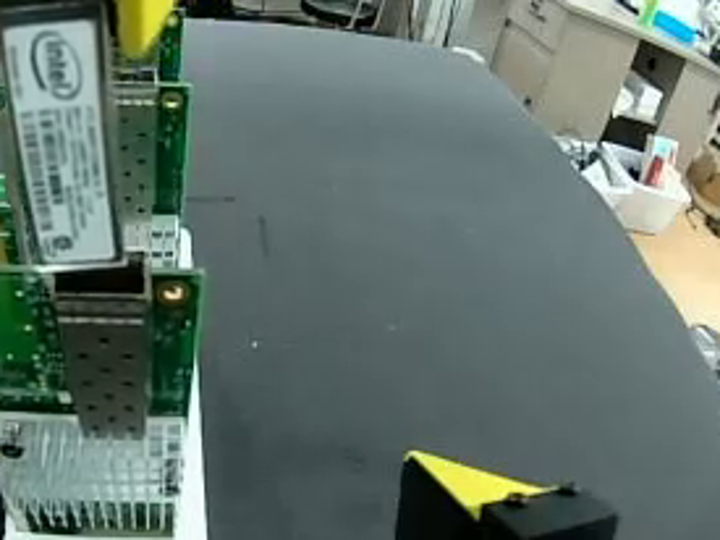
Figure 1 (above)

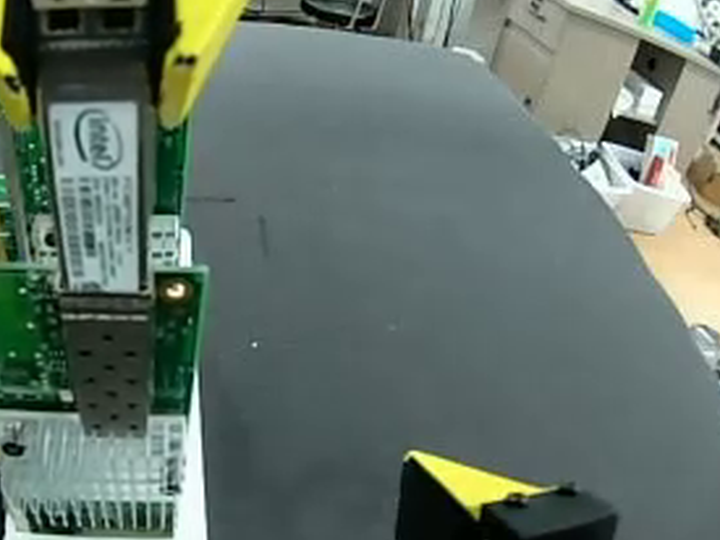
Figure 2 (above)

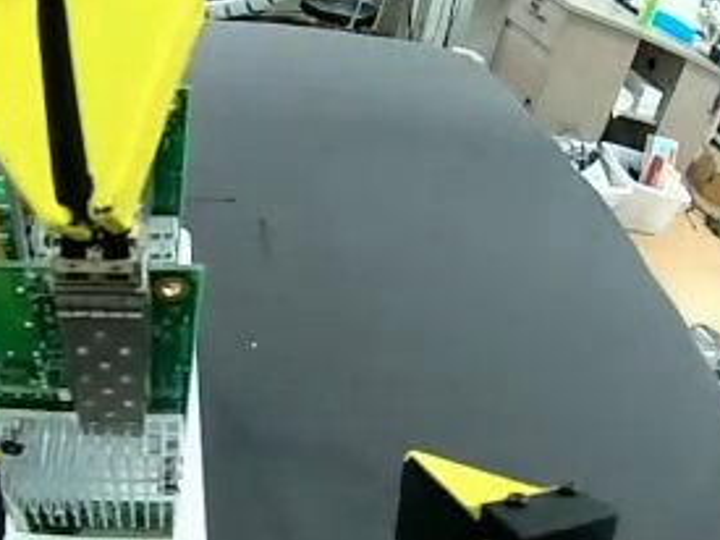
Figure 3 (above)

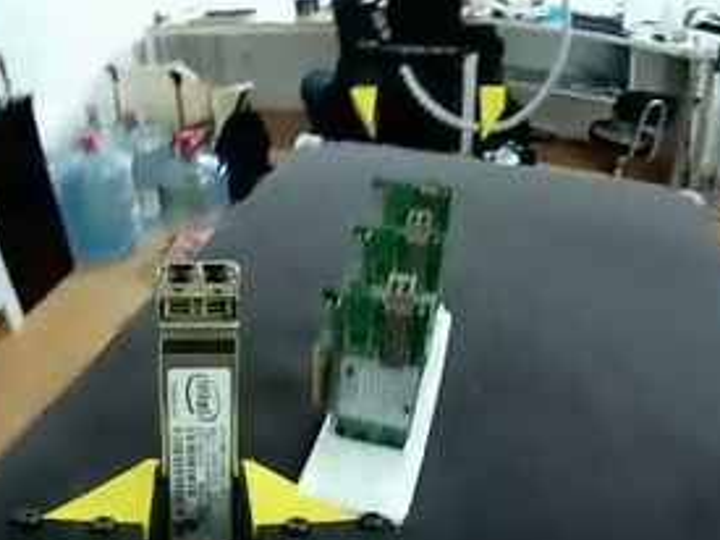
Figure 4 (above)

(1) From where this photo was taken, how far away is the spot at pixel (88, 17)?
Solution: about 86.8 inches
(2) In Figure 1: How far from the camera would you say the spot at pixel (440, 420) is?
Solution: about 10.8 inches
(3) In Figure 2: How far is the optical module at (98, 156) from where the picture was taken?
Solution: about 2.8 inches
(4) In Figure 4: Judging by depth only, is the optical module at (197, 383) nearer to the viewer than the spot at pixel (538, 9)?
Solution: yep
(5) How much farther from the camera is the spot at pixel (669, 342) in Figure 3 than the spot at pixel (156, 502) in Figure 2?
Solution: 9.3 inches
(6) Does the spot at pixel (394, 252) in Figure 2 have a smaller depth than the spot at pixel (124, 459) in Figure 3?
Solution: nope
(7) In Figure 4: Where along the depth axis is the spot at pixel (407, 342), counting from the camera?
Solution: about 12.3 inches
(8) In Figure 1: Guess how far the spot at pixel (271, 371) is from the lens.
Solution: about 10.6 inches
